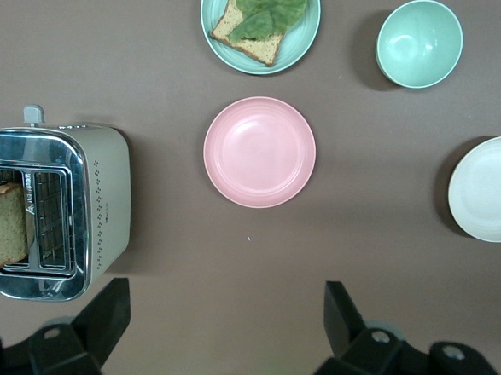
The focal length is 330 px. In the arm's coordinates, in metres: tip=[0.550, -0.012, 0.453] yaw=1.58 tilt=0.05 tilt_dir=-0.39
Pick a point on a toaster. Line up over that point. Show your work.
Toaster: pixel (72, 168)
Going straight down, the gripper lands at: (248, 174)
Error right in the picture ~ -0.232 m
Error up in the picture ~ 0.037 m
Picture right, in the arm's axes = (cos(yaw), sin(yaw)) = (cos(1.58), sin(1.58)) = (-0.009, 1.000)
Picture up, in the arm's axes = (-sin(yaw), cos(yaw)) = (-1.000, -0.009)
Move = error right * picture right + error up * picture up = -0.232 * (-0.009, 1.000) + 0.037 * (-1.000, -0.009) = (-0.035, -0.232) m
New position = tip + move = (0.550, -0.012) + (-0.035, -0.232) = (0.515, -0.244) m
Length of the move = sqrt((-0.035)**2 + (-0.232)**2) = 0.235 m
Lined up before the move (within 0.02 m)? 0.235 >= 0.02, so no
